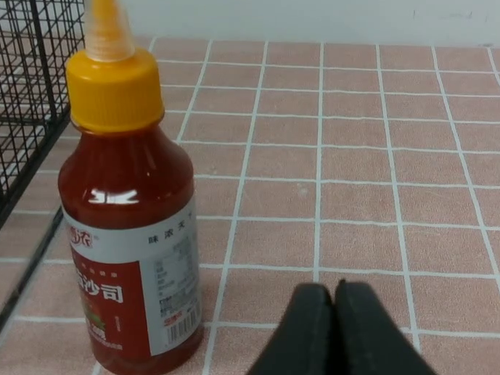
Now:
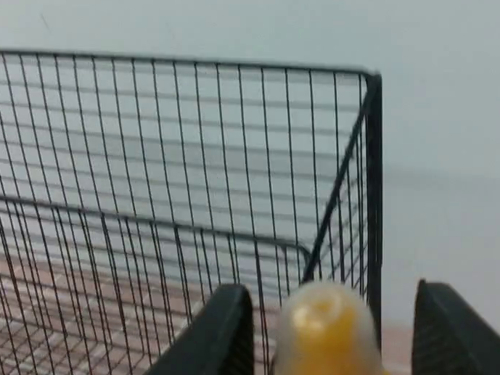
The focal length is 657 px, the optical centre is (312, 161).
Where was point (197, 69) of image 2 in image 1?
out of view
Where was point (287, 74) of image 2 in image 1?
out of view
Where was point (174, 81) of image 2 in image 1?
out of view
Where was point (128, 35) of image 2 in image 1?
out of view
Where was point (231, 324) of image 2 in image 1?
on the gripper
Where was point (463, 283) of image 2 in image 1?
[177, 6]
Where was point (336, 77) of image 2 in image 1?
out of view
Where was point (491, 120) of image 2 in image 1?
out of view
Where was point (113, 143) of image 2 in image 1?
out of view
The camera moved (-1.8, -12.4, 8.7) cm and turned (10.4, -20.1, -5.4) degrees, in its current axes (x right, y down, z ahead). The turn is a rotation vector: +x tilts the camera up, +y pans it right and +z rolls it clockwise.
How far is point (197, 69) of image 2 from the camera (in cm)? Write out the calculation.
Same point in image 1: out of view, so can't triangulate
Depth ≈ 49.5 cm
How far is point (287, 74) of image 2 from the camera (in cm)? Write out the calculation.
Same point in image 1: out of view, so can't triangulate
Depth ≈ 46.8 cm
